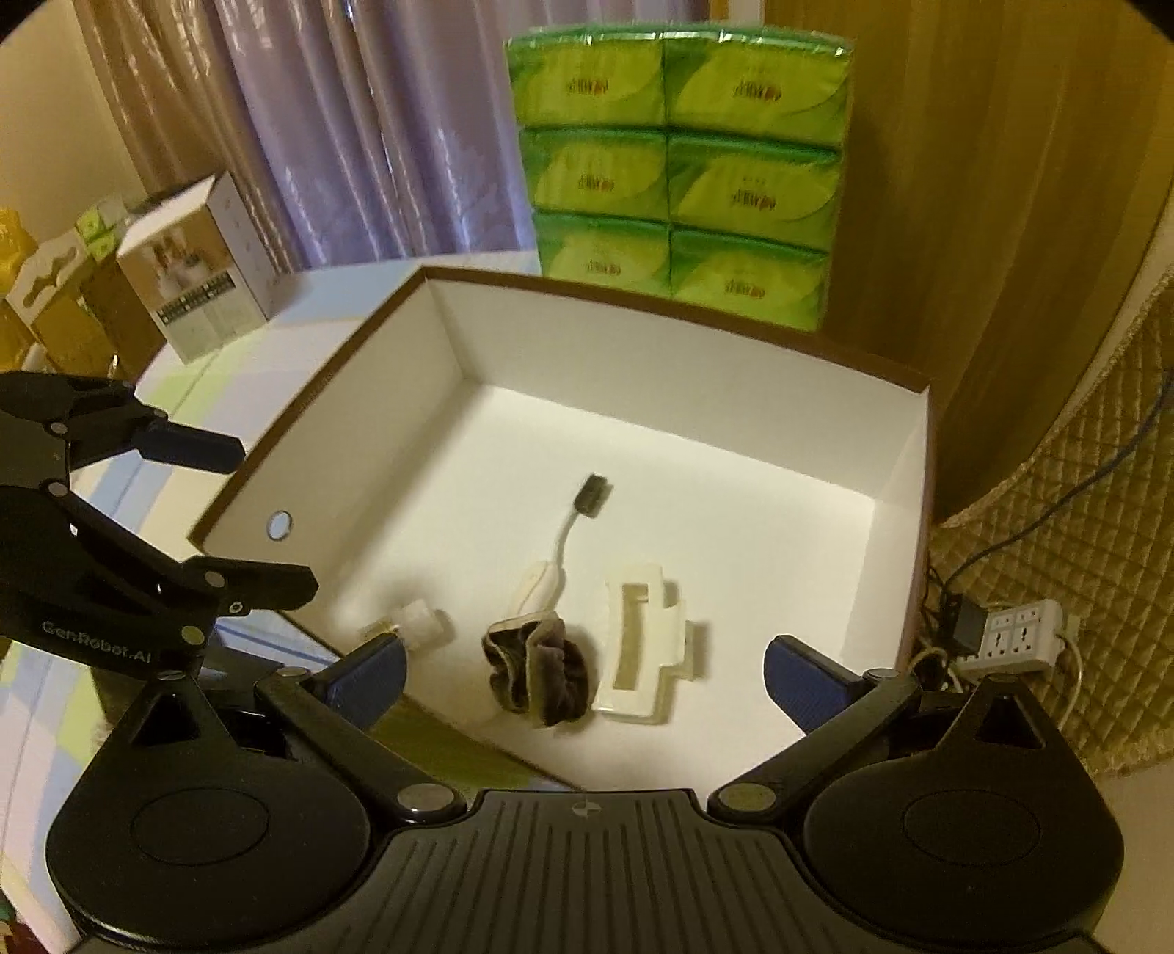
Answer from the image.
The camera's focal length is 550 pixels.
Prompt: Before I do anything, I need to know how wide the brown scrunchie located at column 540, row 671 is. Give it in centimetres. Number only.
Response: 5.3

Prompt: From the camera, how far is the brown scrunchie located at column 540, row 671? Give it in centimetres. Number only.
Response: 26.0

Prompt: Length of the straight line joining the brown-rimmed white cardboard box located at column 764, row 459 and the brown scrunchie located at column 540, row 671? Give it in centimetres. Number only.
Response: 21.3

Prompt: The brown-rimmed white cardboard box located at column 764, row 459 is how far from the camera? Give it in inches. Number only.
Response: 14.4

